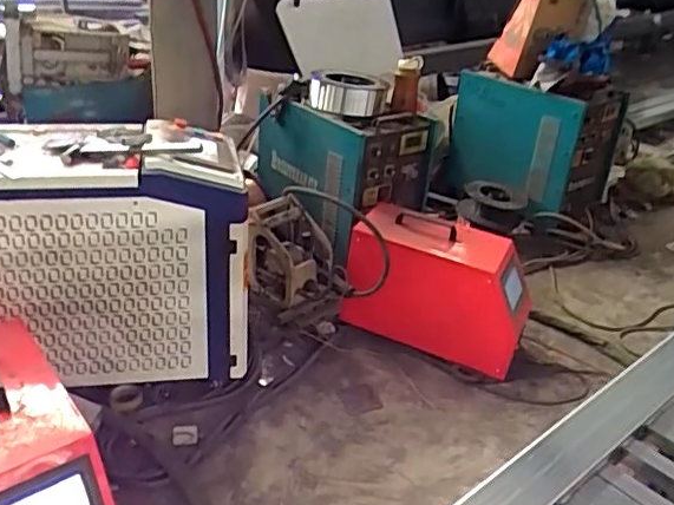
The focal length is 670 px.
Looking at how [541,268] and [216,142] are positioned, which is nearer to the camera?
[216,142]

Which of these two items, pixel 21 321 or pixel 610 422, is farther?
pixel 21 321

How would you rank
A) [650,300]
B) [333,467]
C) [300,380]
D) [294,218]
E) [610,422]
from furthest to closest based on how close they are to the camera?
[650,300], [294,218], [300,380], [333,467], [610,422]

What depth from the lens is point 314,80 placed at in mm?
2382

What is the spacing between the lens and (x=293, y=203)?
2215 millimetres

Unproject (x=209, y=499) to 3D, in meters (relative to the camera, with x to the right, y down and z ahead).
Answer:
(-0.312, 0.604, 1.620)

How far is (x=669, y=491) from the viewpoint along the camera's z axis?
2.180 feet

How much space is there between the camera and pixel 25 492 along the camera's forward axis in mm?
1213

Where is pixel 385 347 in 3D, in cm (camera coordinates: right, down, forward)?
(15.5, 30.7, 218.8)

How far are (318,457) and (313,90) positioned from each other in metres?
1.294

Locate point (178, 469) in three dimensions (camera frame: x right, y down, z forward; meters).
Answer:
(-0.405, 0.555, 1.693)

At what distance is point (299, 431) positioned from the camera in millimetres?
1904

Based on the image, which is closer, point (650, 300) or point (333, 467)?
point (333, 467)

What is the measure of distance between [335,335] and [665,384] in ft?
5.052

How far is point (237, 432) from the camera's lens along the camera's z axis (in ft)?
6.111

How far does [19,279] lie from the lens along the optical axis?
1.603 meters

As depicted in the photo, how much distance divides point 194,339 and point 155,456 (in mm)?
325

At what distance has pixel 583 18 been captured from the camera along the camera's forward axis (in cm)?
269.1

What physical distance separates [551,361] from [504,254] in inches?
17.04

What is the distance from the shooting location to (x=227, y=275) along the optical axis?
5.886 feet

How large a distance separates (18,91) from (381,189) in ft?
4.370

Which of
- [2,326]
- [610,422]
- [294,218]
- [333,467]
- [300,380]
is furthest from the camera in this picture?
[294,218]

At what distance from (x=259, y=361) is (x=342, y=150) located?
2.737ft
